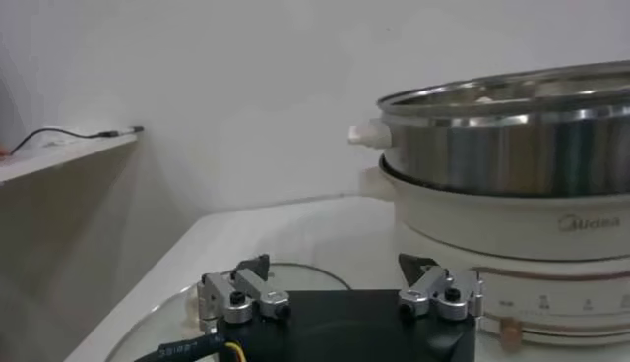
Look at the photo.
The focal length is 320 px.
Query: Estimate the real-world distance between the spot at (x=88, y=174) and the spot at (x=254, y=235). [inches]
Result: About 17.6 in
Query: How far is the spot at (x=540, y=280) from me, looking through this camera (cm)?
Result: About 26.1 cm
